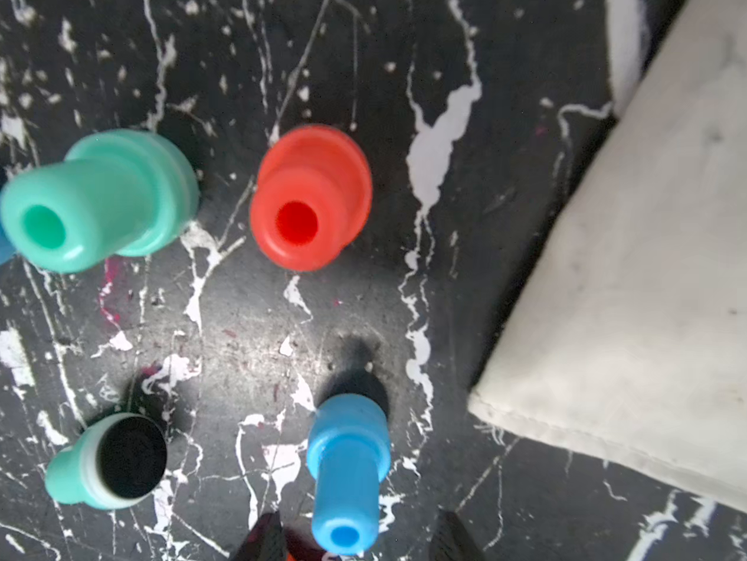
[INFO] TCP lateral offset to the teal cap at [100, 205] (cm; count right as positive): -4.9
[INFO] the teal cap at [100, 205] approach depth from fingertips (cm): 1.1
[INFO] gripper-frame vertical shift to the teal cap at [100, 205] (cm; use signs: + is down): -7.1
